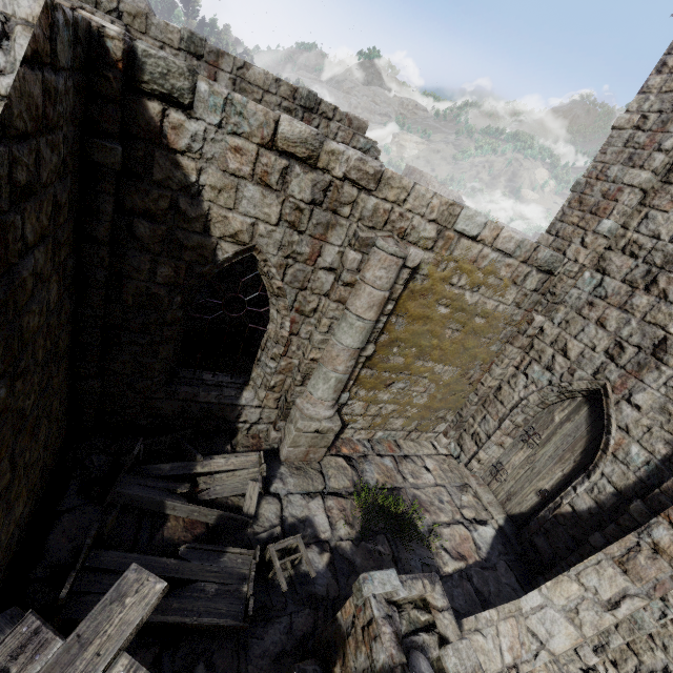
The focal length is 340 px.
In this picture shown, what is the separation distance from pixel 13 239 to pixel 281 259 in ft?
11.0

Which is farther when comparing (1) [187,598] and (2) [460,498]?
(2) [460,498]

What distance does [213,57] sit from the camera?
6.89 meters

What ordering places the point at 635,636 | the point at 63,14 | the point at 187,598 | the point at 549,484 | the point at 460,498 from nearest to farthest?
the point at 63,14 < the point at 187,598 < the point at 635,636 < the point at 549,484 < the point at 460,498

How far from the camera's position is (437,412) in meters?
9.44

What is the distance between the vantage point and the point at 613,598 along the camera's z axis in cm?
523

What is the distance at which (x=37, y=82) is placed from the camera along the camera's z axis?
8.41 ft

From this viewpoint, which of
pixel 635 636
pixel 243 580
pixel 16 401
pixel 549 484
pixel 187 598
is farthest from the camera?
pixel 549 484

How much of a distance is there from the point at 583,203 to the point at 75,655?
10.8 meters

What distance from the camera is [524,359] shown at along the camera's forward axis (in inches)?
337

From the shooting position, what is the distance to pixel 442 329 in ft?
24.8

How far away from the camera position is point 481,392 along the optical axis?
9.16m

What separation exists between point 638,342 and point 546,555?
491 centimetres

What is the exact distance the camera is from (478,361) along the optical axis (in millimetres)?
8688

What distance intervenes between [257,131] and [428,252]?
354 centimetres

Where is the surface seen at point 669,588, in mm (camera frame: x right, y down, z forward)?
(5007, 3789, 5062)

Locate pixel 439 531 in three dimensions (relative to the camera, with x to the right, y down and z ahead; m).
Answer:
(2.26, 4.30, 7.41)

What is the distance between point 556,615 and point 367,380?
5.05 m

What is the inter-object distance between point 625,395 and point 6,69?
9.46 meters

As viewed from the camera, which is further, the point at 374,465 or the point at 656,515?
the point at 374,465

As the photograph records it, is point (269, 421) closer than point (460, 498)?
Yes

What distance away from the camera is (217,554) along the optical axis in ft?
16.5

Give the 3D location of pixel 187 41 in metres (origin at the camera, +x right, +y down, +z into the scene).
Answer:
(-2.92, -5.79, 6.61)
